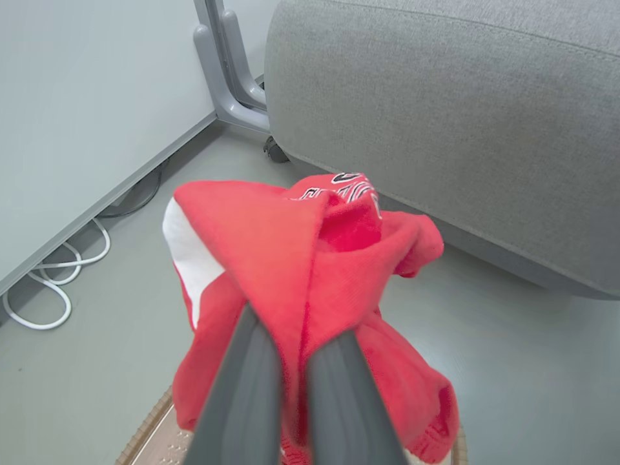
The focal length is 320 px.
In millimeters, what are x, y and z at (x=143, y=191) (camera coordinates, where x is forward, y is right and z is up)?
(639, -345, 85)

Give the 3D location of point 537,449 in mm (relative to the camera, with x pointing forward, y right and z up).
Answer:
(354, 255, -244)

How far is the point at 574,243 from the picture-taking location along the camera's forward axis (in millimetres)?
319

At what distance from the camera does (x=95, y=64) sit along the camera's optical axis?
1.412 feet

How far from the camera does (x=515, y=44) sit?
0.260 m

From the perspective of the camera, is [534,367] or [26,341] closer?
[534,367]

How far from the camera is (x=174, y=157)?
706mm

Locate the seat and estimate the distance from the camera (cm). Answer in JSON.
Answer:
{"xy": [501, 128], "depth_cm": 29.2}

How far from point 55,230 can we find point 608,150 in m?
0.688

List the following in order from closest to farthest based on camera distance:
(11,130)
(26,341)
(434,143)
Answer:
(434,143) < (11,130) < (26,341)

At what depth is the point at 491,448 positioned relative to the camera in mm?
359

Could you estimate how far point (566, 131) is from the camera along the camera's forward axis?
264mm

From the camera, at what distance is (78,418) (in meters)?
0.402

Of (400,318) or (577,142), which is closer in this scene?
(577,142)

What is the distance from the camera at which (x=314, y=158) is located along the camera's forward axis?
480 mm

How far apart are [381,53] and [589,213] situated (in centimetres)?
25.1

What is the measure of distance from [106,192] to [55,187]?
8.2cm

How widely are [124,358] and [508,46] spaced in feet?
1.912
